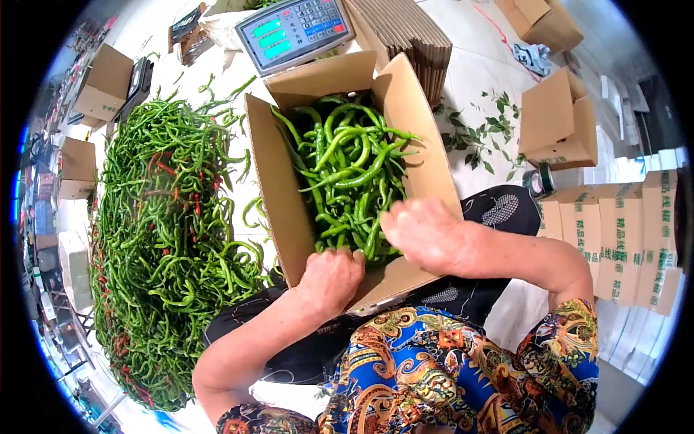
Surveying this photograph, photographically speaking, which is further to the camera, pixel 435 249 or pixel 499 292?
pixel 499 292

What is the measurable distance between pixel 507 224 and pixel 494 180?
0.51 m

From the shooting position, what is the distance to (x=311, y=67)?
0.27 metres

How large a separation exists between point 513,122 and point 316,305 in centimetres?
97.6

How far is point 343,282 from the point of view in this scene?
272 mm

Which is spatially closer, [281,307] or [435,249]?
[435,249]

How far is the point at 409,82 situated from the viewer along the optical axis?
28.9 centimetres

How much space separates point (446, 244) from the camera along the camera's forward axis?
0.22 meters

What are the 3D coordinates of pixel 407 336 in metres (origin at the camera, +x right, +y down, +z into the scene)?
(0.087, 0.190, 0.317)

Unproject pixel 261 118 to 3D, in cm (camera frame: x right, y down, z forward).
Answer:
(-14.0, -15.3, 29.2)

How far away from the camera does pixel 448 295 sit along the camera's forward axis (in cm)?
39.3

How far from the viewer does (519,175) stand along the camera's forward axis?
69.2 cm

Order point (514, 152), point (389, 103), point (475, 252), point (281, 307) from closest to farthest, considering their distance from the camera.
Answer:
point (475, 252), point (281, 307), point (389, 103), point (514, 152)

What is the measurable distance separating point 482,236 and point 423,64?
39.0cm

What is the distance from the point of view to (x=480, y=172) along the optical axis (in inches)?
27.31

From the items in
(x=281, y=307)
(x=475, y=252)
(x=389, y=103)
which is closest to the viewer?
(x=475, y=252)

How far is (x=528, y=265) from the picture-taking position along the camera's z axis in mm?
191

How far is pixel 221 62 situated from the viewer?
0.61 m

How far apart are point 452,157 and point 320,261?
617 millimetres

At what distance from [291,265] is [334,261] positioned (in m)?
0.06

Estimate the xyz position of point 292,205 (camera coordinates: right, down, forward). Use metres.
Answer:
(-0.091, -0.021, 0.320)

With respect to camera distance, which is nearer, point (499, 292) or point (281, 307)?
point (281, 307)

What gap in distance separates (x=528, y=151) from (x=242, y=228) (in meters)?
1.15
